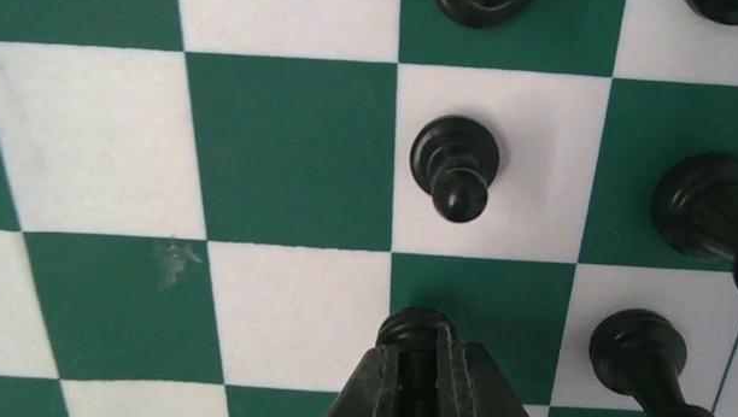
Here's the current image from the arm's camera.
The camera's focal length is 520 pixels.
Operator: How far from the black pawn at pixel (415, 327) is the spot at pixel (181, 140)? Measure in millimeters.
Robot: The Euclidean distance from the spot at pixel (181, 140) to the black pawn at pixel (415, 327) measures 56 mm.
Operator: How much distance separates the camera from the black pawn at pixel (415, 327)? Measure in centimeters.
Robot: The z-distance from the camera to the black pawn at pixel (415, 327) is 10.0 cm.
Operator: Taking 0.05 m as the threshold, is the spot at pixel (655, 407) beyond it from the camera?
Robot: Yes.
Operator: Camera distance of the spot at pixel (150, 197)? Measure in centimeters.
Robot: Relative to the camera, the spot at pixel (150, 197) sits at a depth of 10.4 cm.
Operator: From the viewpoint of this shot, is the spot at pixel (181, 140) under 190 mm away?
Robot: Yes.
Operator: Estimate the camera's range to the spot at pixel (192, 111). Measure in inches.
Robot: From the viewpoint of this photo, the spot at pixel (192, 111) is 3.8 in away.
